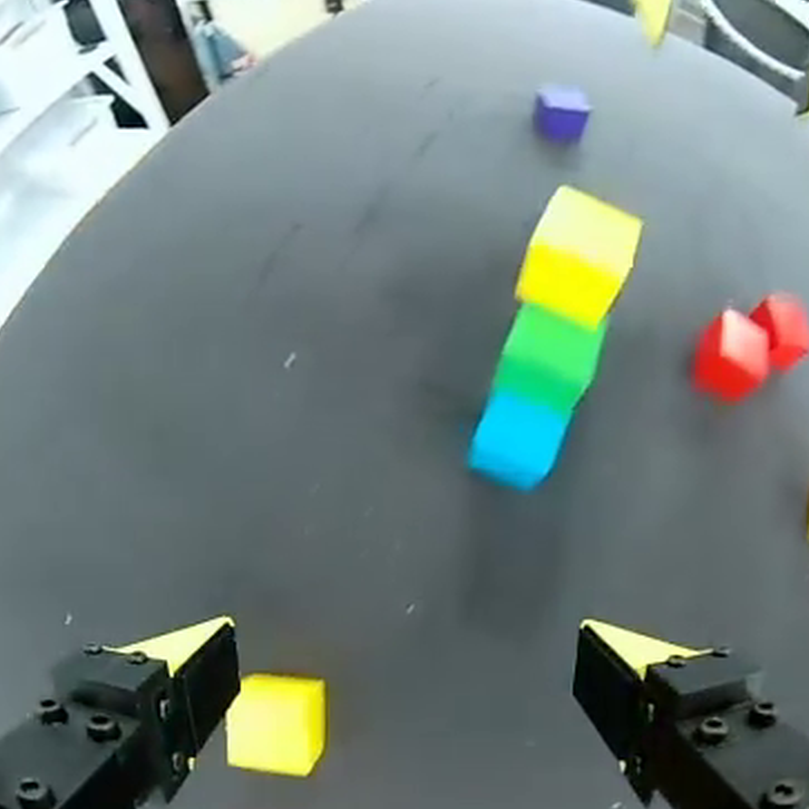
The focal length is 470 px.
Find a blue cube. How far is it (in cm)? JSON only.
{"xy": [520, 435], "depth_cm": 16.9}
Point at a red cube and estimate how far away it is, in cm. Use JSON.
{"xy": [732, 355], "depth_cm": 17.8}
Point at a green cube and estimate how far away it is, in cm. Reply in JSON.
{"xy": [549, 355], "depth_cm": 14.6}
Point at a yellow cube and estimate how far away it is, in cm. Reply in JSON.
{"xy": [585, 244], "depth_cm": 12.5}
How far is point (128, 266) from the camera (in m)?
0.237
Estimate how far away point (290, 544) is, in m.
0.189
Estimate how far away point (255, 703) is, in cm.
14.3
